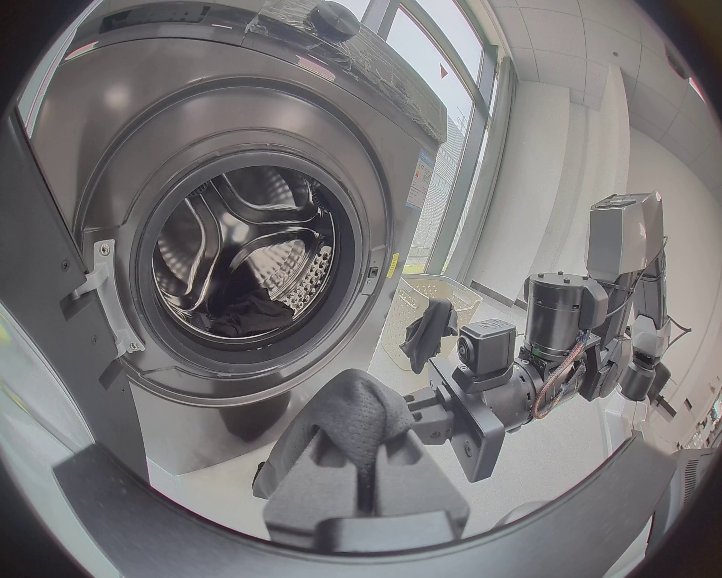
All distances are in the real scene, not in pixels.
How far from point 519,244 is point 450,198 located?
92.4 cm

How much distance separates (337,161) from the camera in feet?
0.73

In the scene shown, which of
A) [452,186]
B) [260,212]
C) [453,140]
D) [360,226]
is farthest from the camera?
[452,186]

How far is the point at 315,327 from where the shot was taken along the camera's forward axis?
363 mm

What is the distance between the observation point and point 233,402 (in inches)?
10.67

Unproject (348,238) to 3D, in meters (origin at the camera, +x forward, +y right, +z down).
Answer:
(0.314, -0.019, -0.084)

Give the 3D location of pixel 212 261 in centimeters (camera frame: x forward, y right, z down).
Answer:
(39.5, -35.1, -6.7)

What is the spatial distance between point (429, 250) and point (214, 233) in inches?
72.28

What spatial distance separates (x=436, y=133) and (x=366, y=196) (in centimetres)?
19.3

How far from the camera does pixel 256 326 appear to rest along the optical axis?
1.079 feet

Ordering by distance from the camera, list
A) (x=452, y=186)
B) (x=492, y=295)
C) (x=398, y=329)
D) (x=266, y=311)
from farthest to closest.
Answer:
(x=492, y=295)
(x=452, y=186)
(x=398, y=329)
(x=266, y=311)

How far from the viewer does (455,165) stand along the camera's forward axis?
1.56 m

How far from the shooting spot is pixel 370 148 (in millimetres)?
233

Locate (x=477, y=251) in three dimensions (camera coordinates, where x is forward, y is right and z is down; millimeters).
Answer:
(2034, 1350, -443)

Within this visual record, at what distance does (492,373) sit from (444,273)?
2.13 m

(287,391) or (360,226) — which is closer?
(360,226)

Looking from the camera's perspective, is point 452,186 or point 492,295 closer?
point 452,186

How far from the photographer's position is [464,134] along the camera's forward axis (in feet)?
4.74

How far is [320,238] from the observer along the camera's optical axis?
585mm

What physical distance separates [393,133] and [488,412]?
0.34 m

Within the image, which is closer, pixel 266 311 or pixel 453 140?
pixel 266 311

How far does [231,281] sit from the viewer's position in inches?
18.20

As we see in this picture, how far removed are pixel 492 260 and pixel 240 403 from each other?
2446mm
